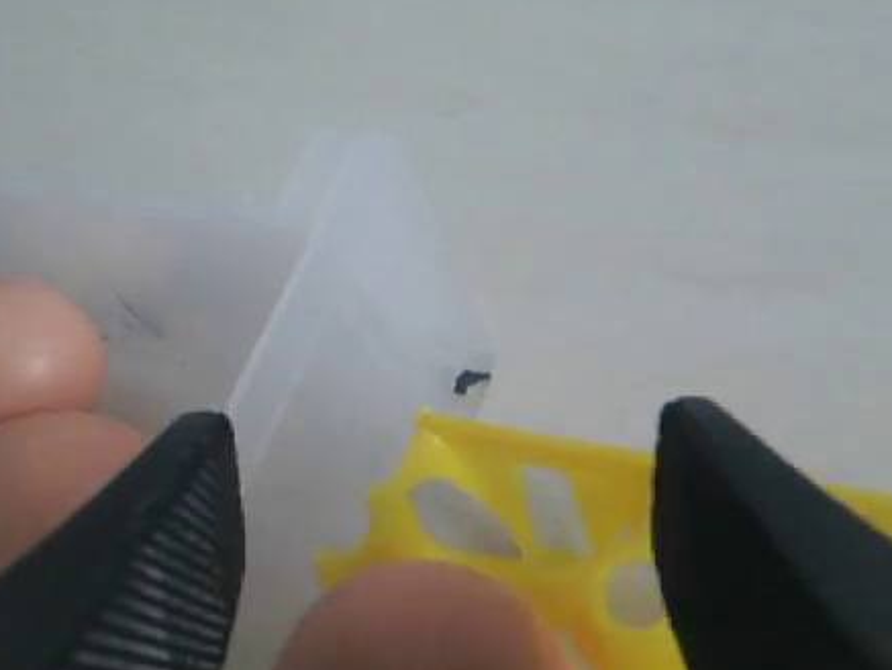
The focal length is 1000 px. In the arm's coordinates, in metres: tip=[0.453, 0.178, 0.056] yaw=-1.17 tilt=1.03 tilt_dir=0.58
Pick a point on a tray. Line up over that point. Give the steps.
Tray: pixel (486, 497)
Where the gripper would land: (555, 654)
Offset right in the picture ≈ -0.008 m
Offset up in the picture ≈ 0.024 m
Picture right, in the arm's axes = (cos(yaw), sin(yaw)) = (cos(-1.17), sin(-1.17)) = (0.390, -0.921)
Picture up, in the arm's axes = (-sin(yaw), cos(yaw)) = (0.921, 0.390)
Move = offset right · picture right + offset up · picture up = -0.008 · (0.390, -0.921) + 0.024 · (0.921, 0.390) = (0.019, 0.017) m
New position = tip + move = (0.453, 0.178) + (0.019, 0.017) = (0.472, 0.195) m
Distance to move = √(0.019² + 0.017²) = 0.025 m
Lined up before the move (within 0.02 m)? 0.025 ≥ 0.02, so no
